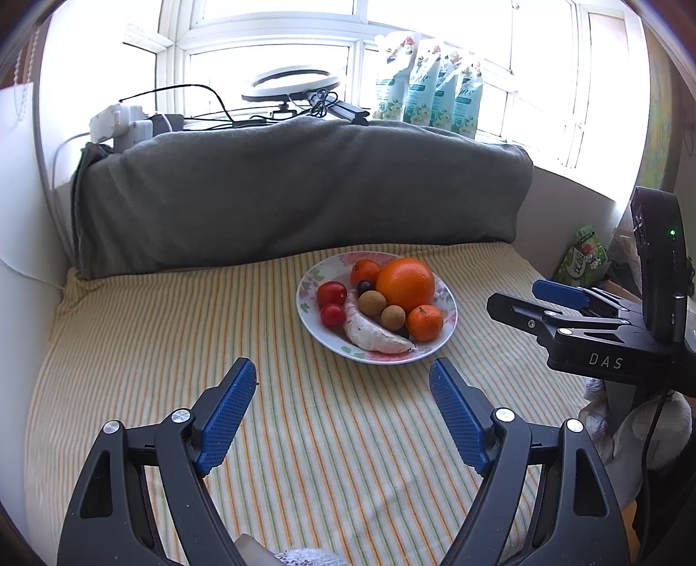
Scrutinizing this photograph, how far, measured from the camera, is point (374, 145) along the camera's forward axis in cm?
31.3

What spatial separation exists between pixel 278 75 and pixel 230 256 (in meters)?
0.55

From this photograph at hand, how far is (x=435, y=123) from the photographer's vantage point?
1.588 ft

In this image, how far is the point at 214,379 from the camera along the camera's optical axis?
22.7 centimetres

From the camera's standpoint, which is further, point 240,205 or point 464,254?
point 464,254

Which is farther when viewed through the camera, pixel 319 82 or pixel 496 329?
pixel 319 82

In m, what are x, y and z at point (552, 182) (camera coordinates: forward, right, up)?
(0.450, 0.493, 0.252)

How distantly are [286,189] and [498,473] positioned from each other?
0.33 metres

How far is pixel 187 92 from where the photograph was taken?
0.68 m

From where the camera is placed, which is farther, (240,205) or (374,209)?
(374,209)

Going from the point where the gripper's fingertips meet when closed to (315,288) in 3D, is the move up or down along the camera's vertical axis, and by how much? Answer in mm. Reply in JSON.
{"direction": "up", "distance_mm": 36}

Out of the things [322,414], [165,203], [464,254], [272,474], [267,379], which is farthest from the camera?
[464,254]

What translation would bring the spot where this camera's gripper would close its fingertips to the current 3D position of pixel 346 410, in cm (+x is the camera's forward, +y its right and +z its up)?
(8.5, 0.3, -7.0)

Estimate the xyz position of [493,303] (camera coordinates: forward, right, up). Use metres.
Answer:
(0.155, 0.099, -0.010)

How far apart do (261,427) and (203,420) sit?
0.15 m

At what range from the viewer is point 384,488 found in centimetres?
16.0

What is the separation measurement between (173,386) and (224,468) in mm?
101

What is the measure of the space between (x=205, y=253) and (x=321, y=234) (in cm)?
16.9

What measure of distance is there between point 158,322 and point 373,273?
271mm

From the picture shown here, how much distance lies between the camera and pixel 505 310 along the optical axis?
0.15m

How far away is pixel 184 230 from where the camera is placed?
30.4cm

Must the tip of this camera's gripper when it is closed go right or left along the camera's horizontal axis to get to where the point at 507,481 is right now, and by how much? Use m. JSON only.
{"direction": "right", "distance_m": 0.041}

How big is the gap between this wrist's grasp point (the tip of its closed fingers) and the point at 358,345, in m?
0.12

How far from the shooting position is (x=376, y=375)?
0.25m

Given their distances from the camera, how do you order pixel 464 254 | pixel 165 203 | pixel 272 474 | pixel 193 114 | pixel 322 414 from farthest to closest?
1. pixel 193 114
2. pixel 464 254
3. pixel 165 203
4. pixel 322 414
5. pixel 272 474

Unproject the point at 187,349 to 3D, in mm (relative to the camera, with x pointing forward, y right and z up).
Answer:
(250, -169, -65)

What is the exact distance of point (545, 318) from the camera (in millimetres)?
115
